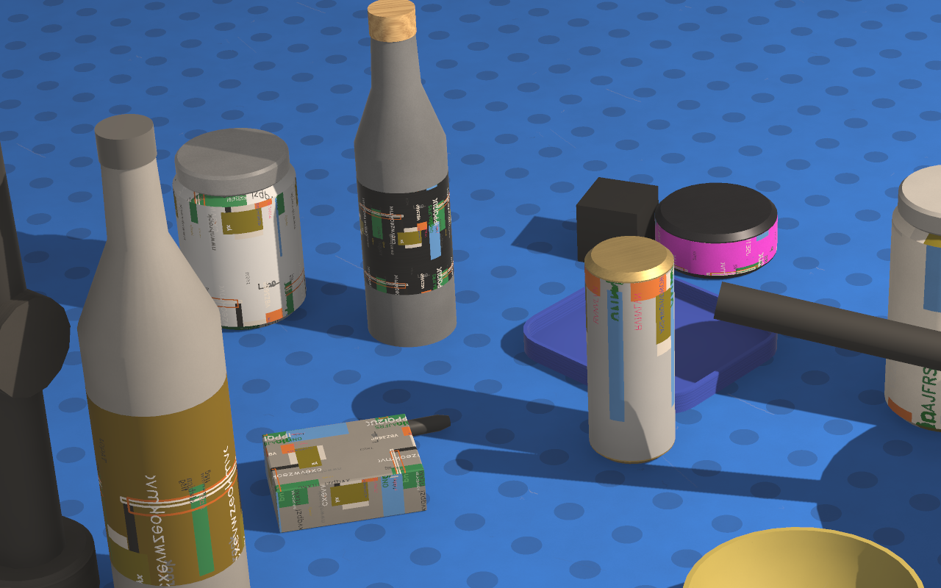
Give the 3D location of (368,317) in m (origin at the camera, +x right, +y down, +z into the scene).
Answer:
(-0.068, 0.016, 1.665)

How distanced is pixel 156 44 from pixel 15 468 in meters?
0.806

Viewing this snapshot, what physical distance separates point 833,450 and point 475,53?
65.1cm

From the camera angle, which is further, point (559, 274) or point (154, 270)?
point (559, 274)

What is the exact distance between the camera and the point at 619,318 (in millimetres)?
1466

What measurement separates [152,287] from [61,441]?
313 millimetres

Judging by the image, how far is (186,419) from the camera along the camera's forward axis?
131.8 cm

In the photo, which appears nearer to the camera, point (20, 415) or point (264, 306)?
point (20, 415)

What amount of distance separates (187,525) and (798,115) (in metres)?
0.758

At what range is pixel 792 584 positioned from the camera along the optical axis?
1.383m

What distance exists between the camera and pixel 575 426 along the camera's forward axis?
1.560 metres

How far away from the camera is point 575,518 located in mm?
1473

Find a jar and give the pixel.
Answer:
(241, 224)

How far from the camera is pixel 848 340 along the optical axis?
1.402 metres

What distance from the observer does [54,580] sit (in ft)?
4.552

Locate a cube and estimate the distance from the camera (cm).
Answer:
(614, 212), 171.3 cm

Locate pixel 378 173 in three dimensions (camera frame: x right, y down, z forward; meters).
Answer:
(-0.059, -0.077, 1.593)

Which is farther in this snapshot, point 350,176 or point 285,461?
point 350,176

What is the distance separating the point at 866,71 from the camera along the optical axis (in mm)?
1995
